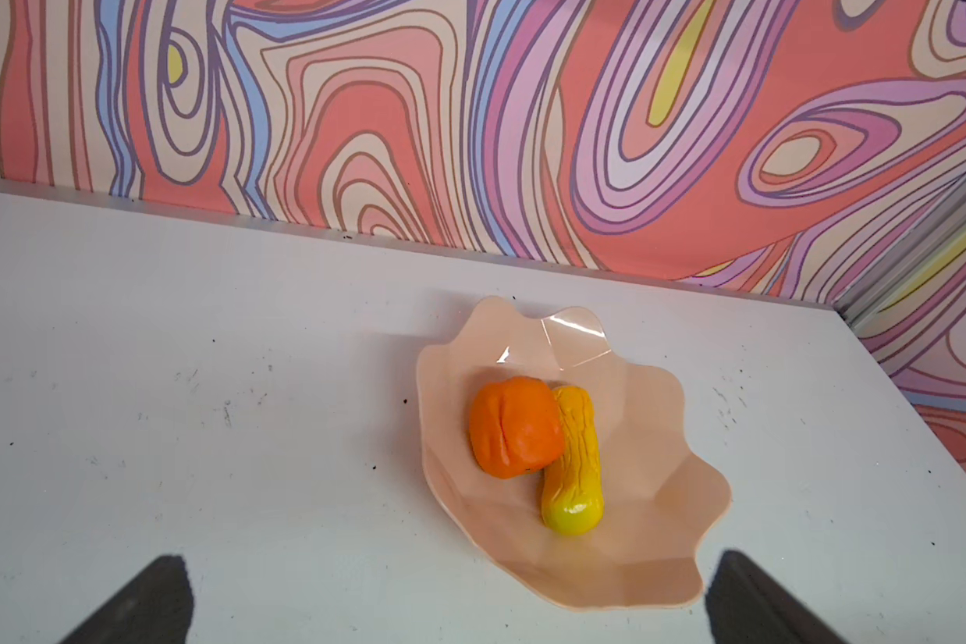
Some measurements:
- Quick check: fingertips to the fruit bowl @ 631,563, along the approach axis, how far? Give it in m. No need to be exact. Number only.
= 0.19
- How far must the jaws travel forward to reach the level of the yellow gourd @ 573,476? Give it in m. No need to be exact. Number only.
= 0.23
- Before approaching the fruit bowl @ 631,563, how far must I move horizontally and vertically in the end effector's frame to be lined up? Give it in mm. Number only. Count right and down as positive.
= 141, 245
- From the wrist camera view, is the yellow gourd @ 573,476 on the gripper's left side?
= No
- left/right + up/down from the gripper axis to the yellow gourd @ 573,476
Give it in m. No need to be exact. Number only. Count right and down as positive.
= 0.10, 0.21
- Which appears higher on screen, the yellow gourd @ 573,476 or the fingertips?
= The yellow gourd @ 573,476
